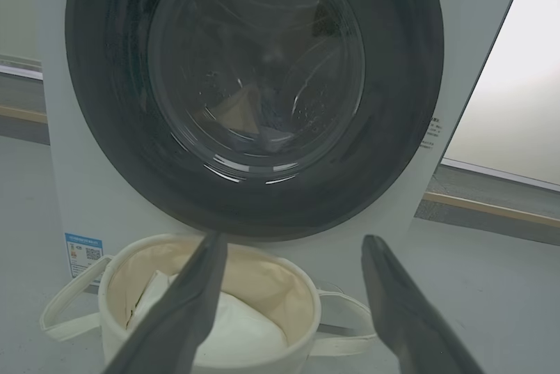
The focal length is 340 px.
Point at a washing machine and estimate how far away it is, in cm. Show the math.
Location: (210, 39)
Endpoints: (49, 130), (452, 130)
Apparent span = 452 - 49 = 403 px
Actual span ≈ 60.0 cm
Distance = focal length * actual span / apparent span = 340 * 60.0 / 403 = 50.6 cm
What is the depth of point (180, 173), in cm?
52.0
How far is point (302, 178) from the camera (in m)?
0.537
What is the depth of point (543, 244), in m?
1.378
